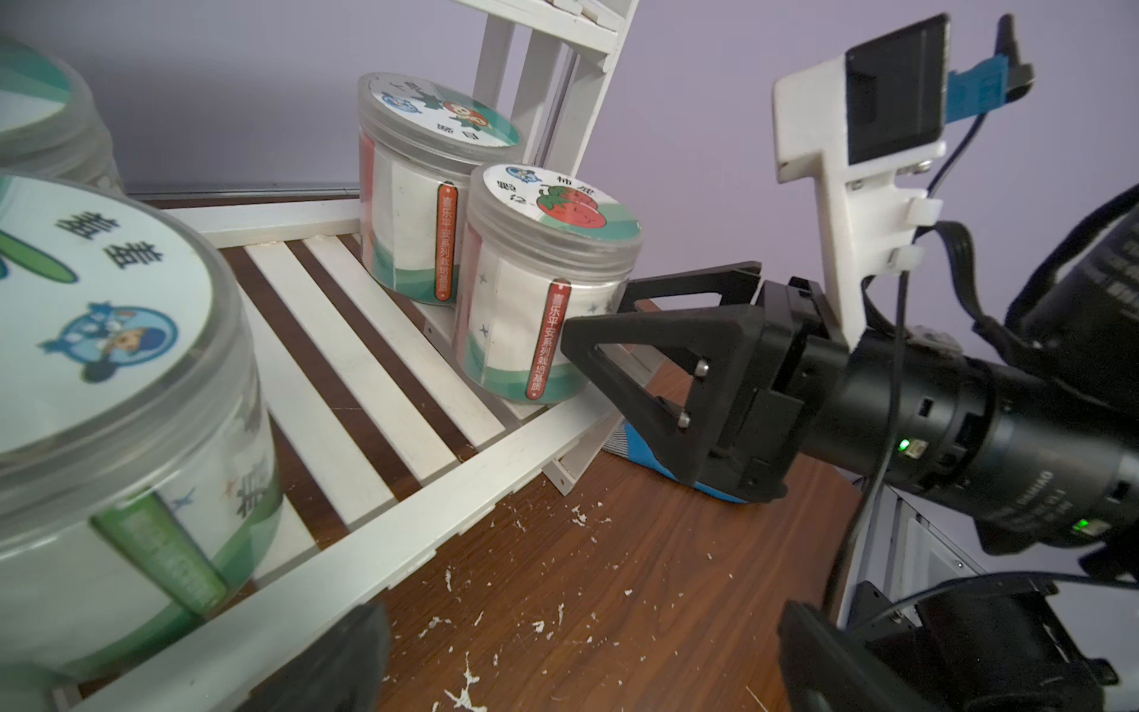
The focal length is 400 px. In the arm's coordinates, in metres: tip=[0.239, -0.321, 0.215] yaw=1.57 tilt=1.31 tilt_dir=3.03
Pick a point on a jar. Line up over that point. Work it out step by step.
Jar: pixel (551, 241)
Spot straight below the gripper: below the picture
Gap right in the picture ≈ -0.019 m
Gap up in the picture ≈ 0.120 m
Picture right, in the arm's axes = (cos(yaw), sin(yaw)) = (cos(1.57), sin(1.57)) = (0.001, 1.000)
Picture up, in the arm's axes = (-sin(yaw), cos(yaw)) = (-1.000, 0.001)
Move = gap right * picture right + gap up * picture up = -0.019 * (0.001, 1.000) + 0.120 * (-1.000, 0.001) = (-0.120, -0.019) m
Goal = tip + move = (0.239, -0.321) + (-0.120, -0.019) = (0.119, -0.340) m
Distance to move = sqrt((-0.120)^2 + (-0.019)^2) = 0.121 m
Lined up already (within 0.02 m)? 0.121 >= 0.02, so no
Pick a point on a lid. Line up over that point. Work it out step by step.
Lid: pixel (425, 120)
Spot straight below the gripper: below the picture
Gap right in the picture ≈ -0.086 m
Gap up in the picture ≈ 0.180 m
Picture right, in the arm's axes = (cos(yaw), sin(yaw)) = (cos(1.57), sin(1.57)) = (0.001, 1.000)
Picture up, in the arm's axes = (-sin(yaw), cos(yaw)) = (-1.000, 0.001)
Move = gap right * picture right + gap up * picture up = -0.086 * (0.001, 1.000) + 0.180 * (-1.000, 0.001) = (-0.180, -0.086) m
Goal = tip + move = (0.239, -0.321) + (-0.180, -0.086) = (0.059, -0.407) m
Distance to move = sqrt((-0.180)^2 + (-0.086)^2) = 0.199 m
Lined up already (within 0.02 m)? 0.199 >= 0.02, so no
